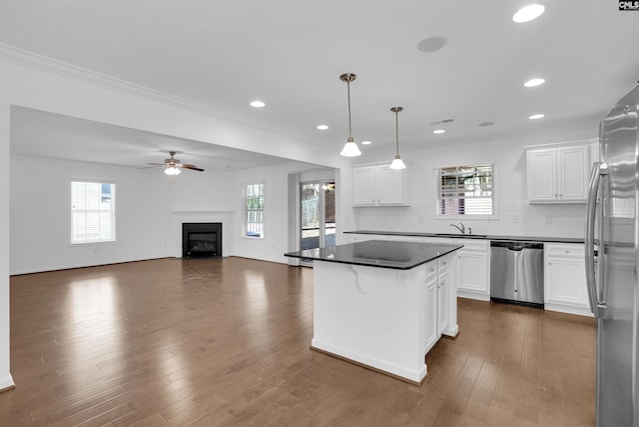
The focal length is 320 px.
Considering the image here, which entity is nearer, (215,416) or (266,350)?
(215,416)

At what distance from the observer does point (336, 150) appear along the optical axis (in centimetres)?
642

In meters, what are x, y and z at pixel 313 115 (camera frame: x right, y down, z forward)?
(-0.09, -1.29, 4.24)

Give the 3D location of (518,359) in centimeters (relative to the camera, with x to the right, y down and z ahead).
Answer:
(181, 133, 291)

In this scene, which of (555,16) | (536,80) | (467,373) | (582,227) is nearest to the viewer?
(555,16)

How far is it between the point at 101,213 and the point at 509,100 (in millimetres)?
8788

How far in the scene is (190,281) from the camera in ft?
20.1

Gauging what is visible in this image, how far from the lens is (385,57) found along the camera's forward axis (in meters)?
2.68

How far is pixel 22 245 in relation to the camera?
21.9ft

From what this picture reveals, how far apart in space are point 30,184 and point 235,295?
5.46 metres

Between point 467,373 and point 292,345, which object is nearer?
point 467,373

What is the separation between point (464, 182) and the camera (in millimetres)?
5680

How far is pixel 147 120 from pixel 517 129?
514cm

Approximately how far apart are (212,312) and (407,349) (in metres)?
2.71

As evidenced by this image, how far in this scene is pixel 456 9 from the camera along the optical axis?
205 cm

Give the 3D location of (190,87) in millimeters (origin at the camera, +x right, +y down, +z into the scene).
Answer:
(-1323, -1287, 3279)

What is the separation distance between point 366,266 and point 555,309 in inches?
131

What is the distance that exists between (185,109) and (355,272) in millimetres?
2706

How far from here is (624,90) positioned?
3.35 m

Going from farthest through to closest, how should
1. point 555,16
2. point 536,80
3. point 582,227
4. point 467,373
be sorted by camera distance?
point 582,227, point 536,80, point 467,373, point 555,16

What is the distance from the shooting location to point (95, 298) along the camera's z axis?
16.2 ft

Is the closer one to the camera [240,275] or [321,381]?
[321,381]

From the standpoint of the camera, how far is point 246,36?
7.72 feet
